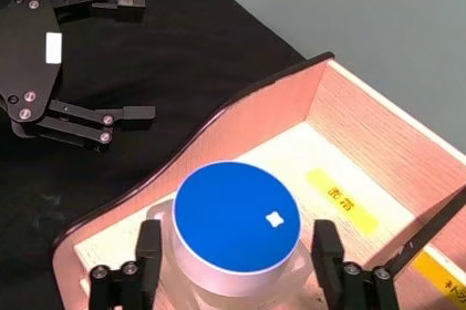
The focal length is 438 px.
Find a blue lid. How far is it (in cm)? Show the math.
Position in the image: (234, 215)
Endpoints: (182, 185), (293, 248)
Size in pixels = sqrt((293 - 182)**2 + (248 - 185)**2) = 128 px
Physical size ~ 4.5 cm
Depth = focal length * physical size / size in pixels = 438 * 4.5 / 128 = 15.4 cm
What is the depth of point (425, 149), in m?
0.236
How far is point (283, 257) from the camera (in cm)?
14.7
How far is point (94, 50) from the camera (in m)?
0.470
